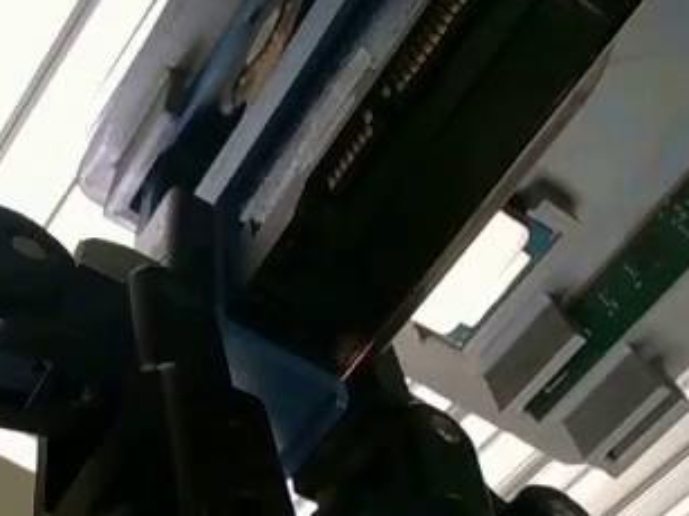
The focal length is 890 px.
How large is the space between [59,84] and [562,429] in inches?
7.69

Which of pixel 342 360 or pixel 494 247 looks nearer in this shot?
pixel 342 360

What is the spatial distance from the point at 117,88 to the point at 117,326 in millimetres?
150

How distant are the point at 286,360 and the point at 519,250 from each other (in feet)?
0.518

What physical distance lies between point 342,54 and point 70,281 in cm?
5.0

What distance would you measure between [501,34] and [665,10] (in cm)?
16.2

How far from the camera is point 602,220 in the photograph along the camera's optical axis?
0.912 feet

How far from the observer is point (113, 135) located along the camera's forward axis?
9.58 inches

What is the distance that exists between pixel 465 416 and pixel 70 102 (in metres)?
0.170

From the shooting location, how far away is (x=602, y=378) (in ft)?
0.979

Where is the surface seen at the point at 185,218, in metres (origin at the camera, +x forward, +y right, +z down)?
(0.141, -0.026, -0.006)

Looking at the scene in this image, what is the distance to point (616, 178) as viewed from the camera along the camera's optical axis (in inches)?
10.72

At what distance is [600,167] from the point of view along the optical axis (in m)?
0.270

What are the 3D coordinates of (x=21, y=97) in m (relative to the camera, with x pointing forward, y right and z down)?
(0.248, -0.093, -0.046)

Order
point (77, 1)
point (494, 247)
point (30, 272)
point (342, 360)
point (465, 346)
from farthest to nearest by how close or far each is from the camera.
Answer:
1. point (465, 346)
2. point (494, 247)
3. point (77, 1)
4. point (342, 360)
5. point (30, 272)

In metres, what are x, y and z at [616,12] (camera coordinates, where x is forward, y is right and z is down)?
(0.112, 0.032, -0.029)

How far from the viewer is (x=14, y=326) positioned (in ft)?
0.323

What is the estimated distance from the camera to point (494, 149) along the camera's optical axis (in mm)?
115

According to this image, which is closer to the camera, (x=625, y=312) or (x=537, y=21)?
(x=537, y=21)

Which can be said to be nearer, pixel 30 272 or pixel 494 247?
pixel 30 272

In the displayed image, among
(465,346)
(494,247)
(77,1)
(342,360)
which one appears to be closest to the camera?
(342,360)

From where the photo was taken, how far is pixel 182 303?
11.2 cm

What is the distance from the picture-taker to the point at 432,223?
0.118 meters
